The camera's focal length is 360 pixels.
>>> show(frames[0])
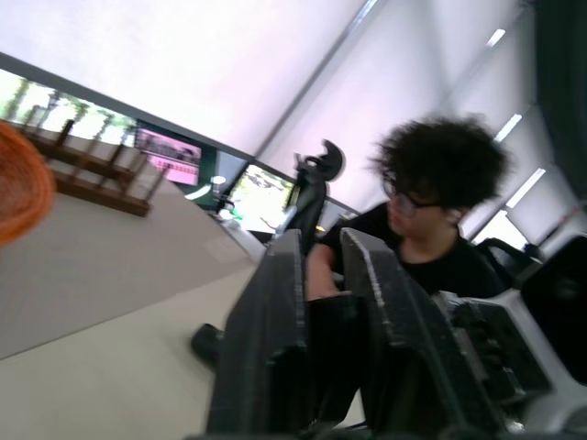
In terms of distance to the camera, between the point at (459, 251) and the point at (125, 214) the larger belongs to the point at (459, 251).
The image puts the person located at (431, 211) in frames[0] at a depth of seventy-nine centimetres.
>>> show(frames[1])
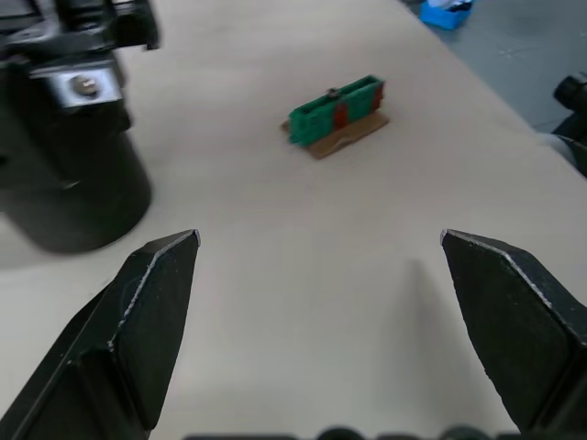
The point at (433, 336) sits nine centimetres from the camera.
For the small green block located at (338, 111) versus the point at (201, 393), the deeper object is the small green block located at (338, 111).
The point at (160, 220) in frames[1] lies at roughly thirteen centimetres from the camera.
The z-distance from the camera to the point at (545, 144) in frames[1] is fourteen centimetres.
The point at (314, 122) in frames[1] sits fourteen centimetres from the camera.
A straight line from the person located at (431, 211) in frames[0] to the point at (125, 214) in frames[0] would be sixty-one centimetres long.
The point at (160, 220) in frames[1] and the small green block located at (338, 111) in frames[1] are eight centimetres apart.
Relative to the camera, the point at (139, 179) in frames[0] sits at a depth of fifty-nine centimetres.
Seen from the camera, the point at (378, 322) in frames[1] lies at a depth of ten centimetres.
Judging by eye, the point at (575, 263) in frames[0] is fifteen centimetres from the camera.
